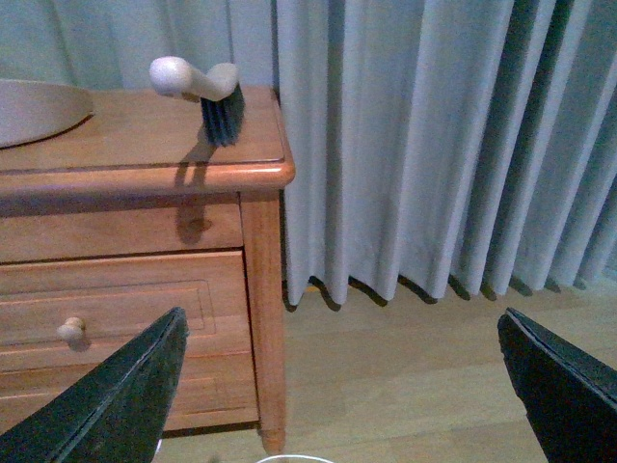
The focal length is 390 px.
Does the brush @ (x=224, y=115) lie closer than 90 cm to the tips of the claw? Reply YES or NO.
=> YES
